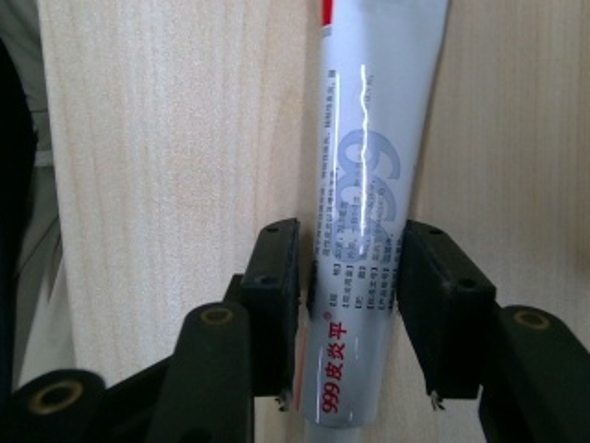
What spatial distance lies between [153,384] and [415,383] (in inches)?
3.18

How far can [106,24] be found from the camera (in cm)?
11.2

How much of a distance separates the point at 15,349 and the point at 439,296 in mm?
215

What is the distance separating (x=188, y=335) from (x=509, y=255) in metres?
0.09

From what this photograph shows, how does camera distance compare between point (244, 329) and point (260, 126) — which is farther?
point (260, 126)

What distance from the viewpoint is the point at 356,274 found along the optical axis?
0.09 metres

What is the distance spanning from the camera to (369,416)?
9.1cm

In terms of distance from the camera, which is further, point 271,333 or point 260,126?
point 260,126

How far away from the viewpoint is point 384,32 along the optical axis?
0.08 metres

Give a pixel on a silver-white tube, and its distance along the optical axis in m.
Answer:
[365,183], 0.086 m

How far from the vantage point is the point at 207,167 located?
0.373 ft

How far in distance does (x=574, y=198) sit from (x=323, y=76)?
8.0cm

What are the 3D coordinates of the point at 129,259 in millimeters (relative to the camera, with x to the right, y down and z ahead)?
(-48, 11, 117)

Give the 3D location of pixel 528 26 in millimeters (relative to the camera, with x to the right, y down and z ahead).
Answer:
(64, -53, 107)

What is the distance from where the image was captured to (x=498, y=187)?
0.11 meters

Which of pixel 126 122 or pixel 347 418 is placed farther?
pixel 126 122

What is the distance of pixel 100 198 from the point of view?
11.6cm

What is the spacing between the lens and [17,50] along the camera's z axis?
20.4cm
